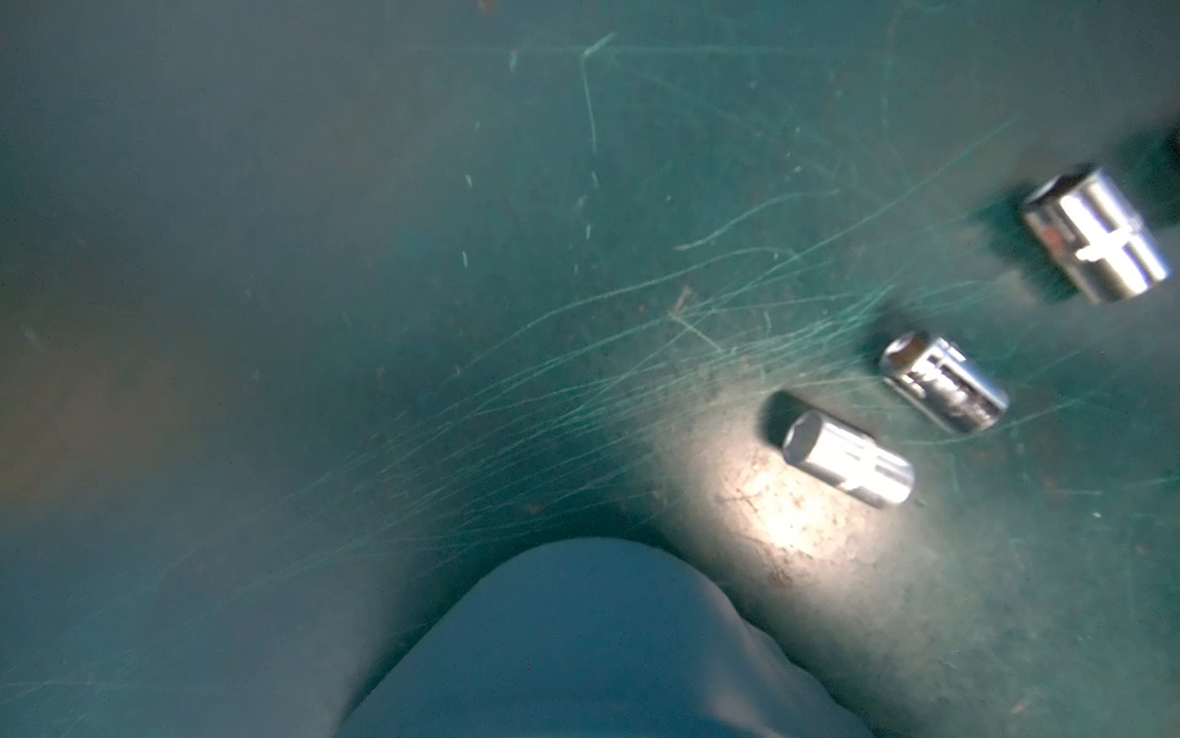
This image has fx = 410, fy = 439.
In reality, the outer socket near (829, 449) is 1.2 cm wide.
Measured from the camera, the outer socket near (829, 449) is 8.7 cm away.
